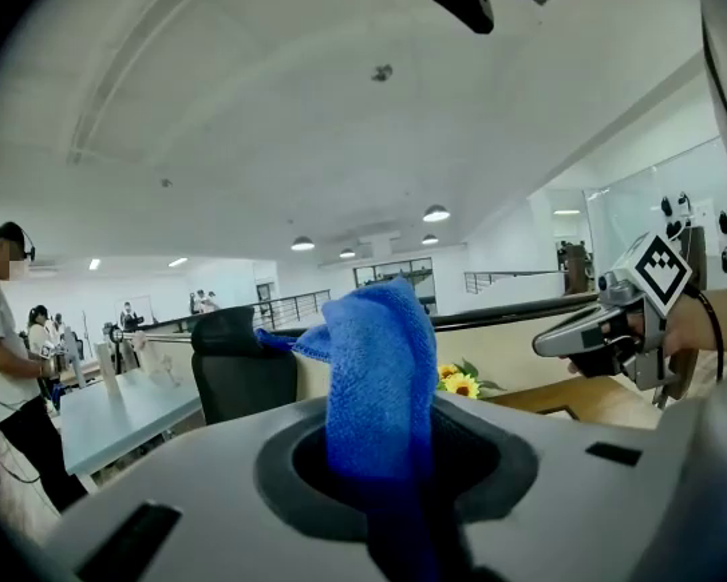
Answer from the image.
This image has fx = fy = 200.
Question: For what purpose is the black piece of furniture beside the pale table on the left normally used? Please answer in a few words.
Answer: Sitting on.

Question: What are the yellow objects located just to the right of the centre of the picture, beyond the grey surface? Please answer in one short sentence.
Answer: They are yellow flowers resembling sunflowers.

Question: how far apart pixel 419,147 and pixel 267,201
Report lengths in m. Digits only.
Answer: 3.32

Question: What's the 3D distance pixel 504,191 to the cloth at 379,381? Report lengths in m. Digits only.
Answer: 4.44

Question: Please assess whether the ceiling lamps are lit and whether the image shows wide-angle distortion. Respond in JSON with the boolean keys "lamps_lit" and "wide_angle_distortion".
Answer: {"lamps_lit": true, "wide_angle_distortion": true}

